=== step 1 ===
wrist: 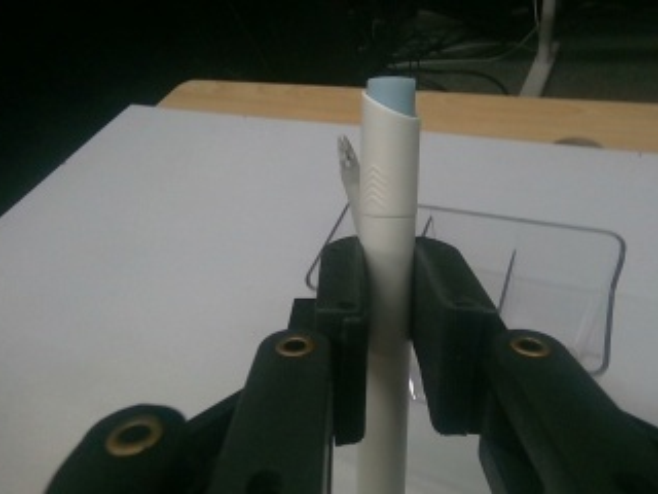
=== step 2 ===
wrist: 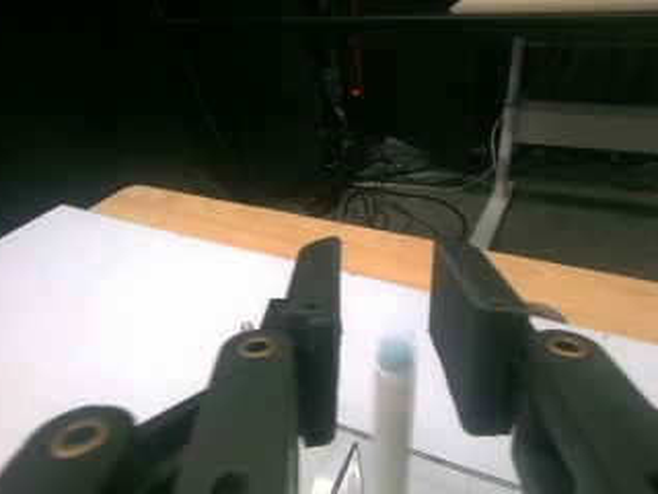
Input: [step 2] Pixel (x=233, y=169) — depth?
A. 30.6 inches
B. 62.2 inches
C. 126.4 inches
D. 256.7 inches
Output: B. 62.2 inches
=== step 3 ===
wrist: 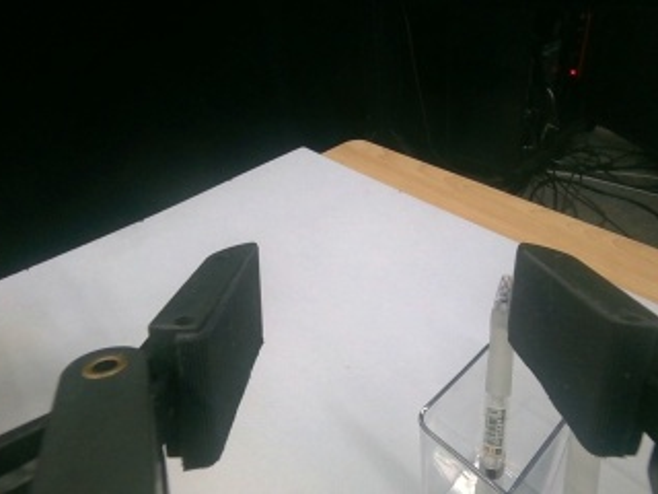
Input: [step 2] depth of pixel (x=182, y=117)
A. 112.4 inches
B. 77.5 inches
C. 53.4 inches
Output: C. 53.4 inches
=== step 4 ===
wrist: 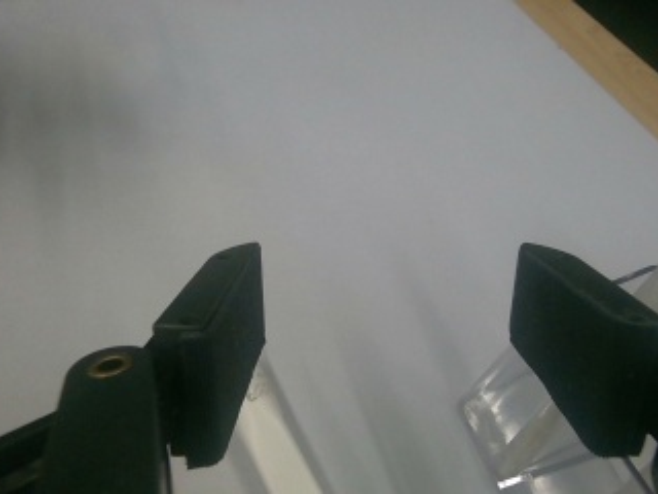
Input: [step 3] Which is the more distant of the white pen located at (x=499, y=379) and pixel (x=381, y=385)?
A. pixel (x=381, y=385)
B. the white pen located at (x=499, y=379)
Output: A. pixel (x=381, y=385)
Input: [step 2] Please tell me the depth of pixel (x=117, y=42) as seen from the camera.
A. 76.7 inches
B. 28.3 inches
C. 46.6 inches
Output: C. 46.6 inches
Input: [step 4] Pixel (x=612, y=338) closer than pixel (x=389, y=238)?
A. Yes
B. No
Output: A. Yes
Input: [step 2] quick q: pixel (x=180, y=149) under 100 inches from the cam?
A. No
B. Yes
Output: B. Yes
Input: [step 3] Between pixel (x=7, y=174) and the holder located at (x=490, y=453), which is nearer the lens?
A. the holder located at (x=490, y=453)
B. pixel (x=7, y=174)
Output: A. the holder located at (x=490, y=453)
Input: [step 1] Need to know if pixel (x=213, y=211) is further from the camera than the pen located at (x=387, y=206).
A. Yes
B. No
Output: A. Yes
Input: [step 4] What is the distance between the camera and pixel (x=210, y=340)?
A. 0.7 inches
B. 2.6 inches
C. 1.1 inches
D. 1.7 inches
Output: B. 2.6 inches
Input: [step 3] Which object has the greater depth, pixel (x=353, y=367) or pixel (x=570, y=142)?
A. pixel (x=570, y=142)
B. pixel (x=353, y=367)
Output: A. pixel (x=570, y=142)
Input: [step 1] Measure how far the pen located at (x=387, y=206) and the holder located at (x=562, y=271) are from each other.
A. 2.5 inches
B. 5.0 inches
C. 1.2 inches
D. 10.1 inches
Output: D. 10.1 inches
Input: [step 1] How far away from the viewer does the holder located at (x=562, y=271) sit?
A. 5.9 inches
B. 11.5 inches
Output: B. 11.5 inches
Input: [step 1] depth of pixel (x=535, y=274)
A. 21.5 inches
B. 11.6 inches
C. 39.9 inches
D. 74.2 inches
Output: B. 11.6 inches
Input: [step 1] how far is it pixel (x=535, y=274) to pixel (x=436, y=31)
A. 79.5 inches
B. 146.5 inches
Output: A. 79.5 inches
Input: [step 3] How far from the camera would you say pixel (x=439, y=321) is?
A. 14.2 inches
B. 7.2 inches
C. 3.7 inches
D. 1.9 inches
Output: A. 14.2 inches
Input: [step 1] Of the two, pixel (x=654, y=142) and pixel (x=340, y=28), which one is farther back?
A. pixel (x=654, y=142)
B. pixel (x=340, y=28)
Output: B. pixel (x=340, y=28)
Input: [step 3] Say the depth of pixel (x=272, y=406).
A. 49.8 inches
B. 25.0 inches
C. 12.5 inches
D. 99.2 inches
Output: C. 12.5 inches
